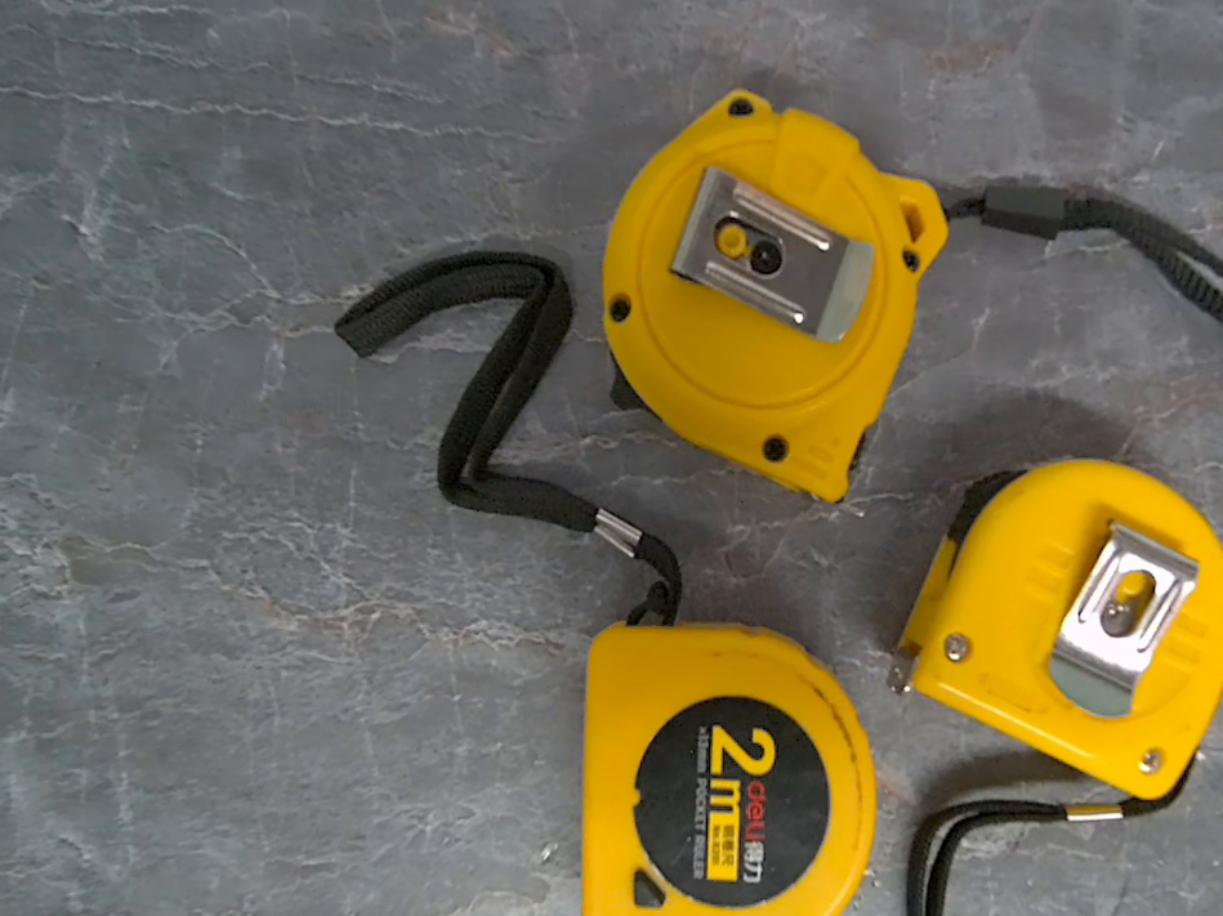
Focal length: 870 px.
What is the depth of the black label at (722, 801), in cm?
15.5
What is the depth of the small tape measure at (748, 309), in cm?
15.1
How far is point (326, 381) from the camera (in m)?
0.179
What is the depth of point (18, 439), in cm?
17.6
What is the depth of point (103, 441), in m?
0.176
